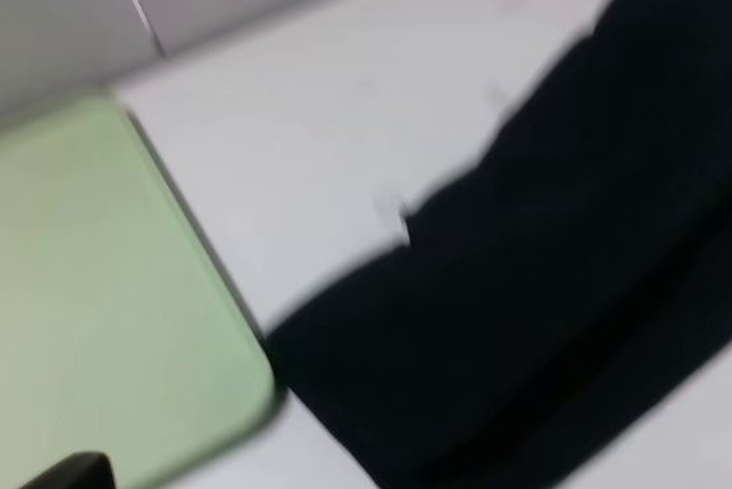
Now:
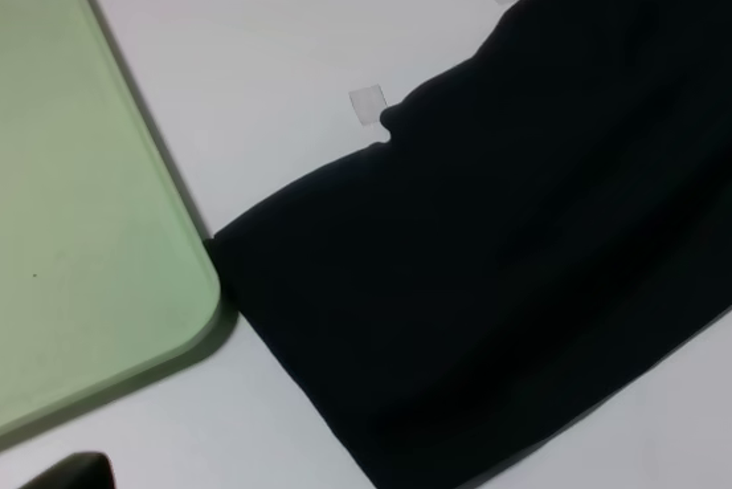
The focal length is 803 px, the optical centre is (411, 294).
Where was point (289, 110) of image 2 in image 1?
[319, 215]
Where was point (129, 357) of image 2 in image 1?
[198, 437]
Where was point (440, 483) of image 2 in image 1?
out of view
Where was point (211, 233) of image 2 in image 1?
[260, 325]
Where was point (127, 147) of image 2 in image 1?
[186, 260]
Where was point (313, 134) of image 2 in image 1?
[341, 233]
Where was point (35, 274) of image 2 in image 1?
[115, 375]
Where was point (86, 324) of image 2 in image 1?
[161, 412]
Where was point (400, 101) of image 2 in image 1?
[414, 197]
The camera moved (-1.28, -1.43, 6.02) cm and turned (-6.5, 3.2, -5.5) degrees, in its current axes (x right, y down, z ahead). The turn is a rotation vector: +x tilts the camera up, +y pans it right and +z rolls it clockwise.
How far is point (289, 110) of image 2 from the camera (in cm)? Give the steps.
Match in image 1: (319, 215)
Lens distortion: small
Without the rotation = (319, 215) rotated by (6.5, -3.2, 5.5) degrees = (284, 110)
Shift in x = 284 - 289 = -5 px, too small to triangulate
Estimated depth ≈ 47.6 cm
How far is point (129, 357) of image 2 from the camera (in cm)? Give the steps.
Match in image 1: (198, 437)
Lens distortion: small
Without the rotation = (198, 437) rotated by (6.5, -3.2, 5.5) degrees = (144, 323)
Shift in y = 323 - 357 = -34 px
Pixels from centre = 323 - 294 = 29 px
Depth = (focal length × move down - pixels from centre × move ahead) / shift = (803 × (-1.43) - 29 × 6.02) / (-34) = (-1148.29 - 174.58) / (-34) = -1322.87 / (-34) = 38.9 cm
